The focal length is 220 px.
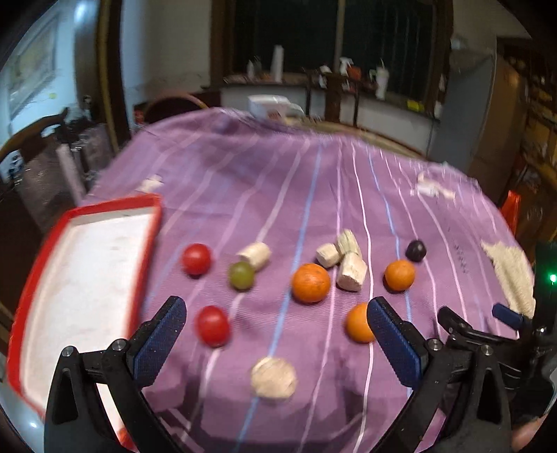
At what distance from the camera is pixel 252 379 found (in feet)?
0.380

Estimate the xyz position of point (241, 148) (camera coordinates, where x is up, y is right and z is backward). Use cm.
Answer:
(17.3, -8.1, -45.0)

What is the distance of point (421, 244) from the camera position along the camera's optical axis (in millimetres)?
228

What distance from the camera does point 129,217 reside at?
264 mm

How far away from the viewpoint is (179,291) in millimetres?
187

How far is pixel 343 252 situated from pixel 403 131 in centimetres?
174.8

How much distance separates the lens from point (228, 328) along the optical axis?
0.493 ft

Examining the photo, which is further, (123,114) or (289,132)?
(123,114)

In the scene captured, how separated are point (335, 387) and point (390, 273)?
0.125 m

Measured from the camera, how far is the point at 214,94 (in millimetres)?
1346

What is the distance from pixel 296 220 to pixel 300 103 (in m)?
1.450

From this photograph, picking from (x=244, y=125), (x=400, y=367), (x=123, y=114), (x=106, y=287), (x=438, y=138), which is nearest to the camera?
(x=400, y=367)

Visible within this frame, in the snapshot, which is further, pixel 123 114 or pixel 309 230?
pixel 123 114

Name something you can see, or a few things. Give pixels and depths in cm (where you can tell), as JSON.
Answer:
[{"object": "small orange tangerine", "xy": [358, 323], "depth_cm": 15.2}, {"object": "red-rimmed white tray", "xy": [85, 265]}]

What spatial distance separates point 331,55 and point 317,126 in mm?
1020

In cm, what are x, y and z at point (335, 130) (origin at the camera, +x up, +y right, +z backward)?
(36.4, 21.2, -73.3)

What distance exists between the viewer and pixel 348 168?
0.406 meters

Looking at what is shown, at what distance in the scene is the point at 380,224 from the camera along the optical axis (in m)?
0.282
